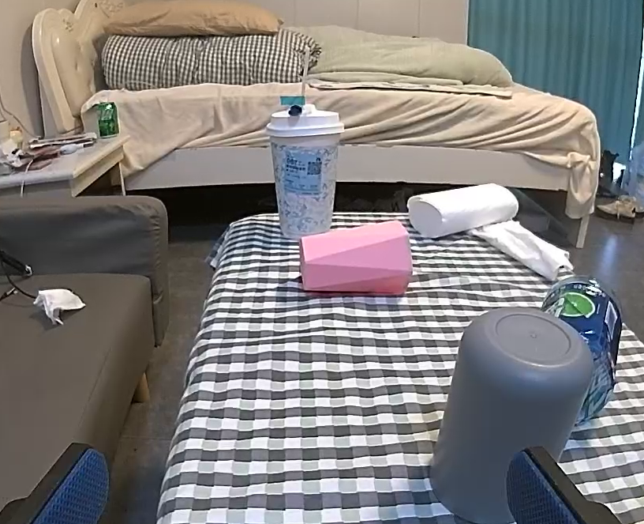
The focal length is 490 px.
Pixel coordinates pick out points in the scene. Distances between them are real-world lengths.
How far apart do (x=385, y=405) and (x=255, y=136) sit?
4.774ft

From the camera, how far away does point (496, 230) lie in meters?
0.584

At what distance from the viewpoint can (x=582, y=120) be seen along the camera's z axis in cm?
166.4

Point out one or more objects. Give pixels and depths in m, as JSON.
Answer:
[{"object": "checked tablecloth", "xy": [325, 481], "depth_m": 0.250}, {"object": "grey cup", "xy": [511, 412], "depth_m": 0.196}]

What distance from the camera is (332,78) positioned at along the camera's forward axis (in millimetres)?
1924

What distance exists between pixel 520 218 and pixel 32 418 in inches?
77.80

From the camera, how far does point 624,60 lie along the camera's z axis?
3.055 meters

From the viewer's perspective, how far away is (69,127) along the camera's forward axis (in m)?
1.557

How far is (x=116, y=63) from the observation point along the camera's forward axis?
1.660 metres

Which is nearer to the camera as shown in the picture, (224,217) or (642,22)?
(224,217)

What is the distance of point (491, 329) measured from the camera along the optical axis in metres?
0.215

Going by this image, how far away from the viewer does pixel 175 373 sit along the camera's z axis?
1.058 m

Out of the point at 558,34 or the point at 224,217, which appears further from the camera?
the point at 558,34

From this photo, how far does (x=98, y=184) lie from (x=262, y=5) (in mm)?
1994

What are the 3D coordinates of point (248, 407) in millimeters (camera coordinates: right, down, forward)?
(-48, 96, 310)

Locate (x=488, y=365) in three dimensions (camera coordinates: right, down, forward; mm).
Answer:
(74, 44, 202)

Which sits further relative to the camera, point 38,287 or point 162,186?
point 162,186

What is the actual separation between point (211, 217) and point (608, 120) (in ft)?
10.364
